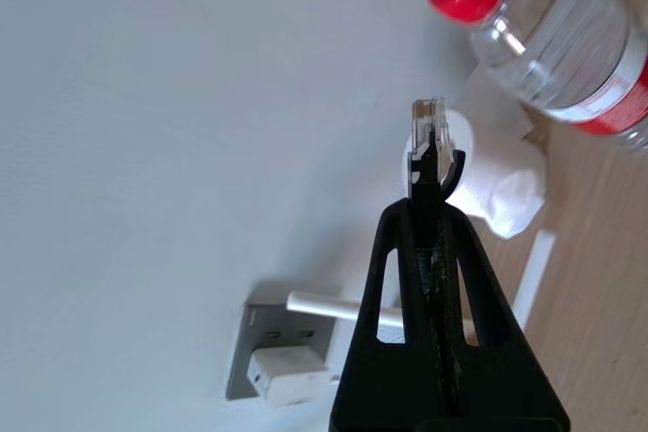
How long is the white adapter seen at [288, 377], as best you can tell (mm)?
75 mm, roughly.

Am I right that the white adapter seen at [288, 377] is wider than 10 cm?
No

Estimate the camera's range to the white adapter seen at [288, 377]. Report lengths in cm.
Around 36.1 cm.

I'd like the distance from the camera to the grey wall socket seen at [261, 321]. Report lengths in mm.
The grey wall socket seen at [261, 321] sits about 384 mm away.

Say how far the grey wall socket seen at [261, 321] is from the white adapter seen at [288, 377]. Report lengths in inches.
Approximately 2.2 in.

